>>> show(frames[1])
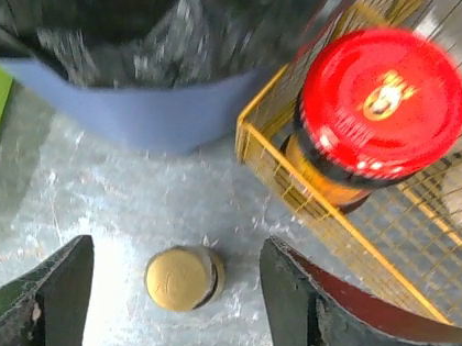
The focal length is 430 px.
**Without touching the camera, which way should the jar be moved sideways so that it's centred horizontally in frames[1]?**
left

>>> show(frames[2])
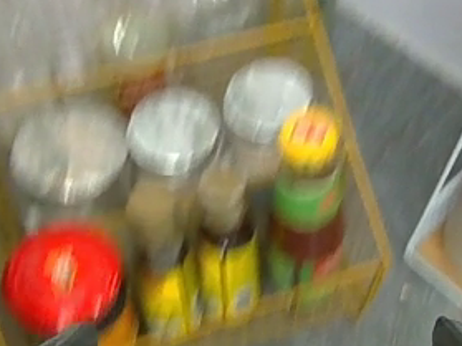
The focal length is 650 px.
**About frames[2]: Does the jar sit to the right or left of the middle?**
left

